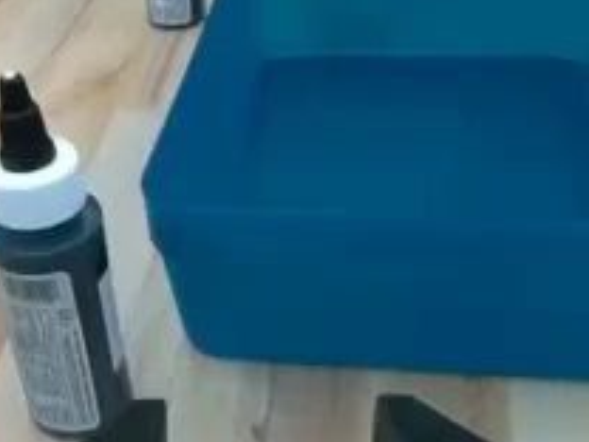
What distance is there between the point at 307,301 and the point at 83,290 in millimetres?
78

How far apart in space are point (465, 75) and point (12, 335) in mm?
295

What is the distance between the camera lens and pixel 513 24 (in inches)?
19.53

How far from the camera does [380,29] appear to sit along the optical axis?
1.654 ft

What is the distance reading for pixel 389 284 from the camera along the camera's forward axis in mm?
293

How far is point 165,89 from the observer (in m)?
0.484

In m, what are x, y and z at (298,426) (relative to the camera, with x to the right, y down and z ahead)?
(0.001, 0.066, 0.293)

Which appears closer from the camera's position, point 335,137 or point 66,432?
point 66,432

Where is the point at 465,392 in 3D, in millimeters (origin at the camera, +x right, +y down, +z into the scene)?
(55, 56, 304)

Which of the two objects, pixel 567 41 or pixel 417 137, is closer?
pixel 417 137

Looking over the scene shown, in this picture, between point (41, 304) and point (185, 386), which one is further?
point (185, 386)

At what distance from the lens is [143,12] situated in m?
0.567

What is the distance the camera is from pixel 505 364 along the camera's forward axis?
30.7 cm

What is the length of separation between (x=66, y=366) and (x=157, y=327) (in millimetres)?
63

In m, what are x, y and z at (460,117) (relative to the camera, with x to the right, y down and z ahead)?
(0.077, -0.048, 0.450)

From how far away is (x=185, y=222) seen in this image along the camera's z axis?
0.286 metres

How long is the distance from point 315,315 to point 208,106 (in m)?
0.123

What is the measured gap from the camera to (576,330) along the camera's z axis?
294 millimetres

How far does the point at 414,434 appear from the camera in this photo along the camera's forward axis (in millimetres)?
93

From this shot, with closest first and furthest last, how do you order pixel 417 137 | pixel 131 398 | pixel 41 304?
pixel 41 304, pixel 131 398, pixel 417 137

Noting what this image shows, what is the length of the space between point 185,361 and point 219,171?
0.108 m

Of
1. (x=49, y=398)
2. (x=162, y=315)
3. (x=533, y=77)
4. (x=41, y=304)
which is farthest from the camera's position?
(x=533, y=77)

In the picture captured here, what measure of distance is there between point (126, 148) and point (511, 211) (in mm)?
178
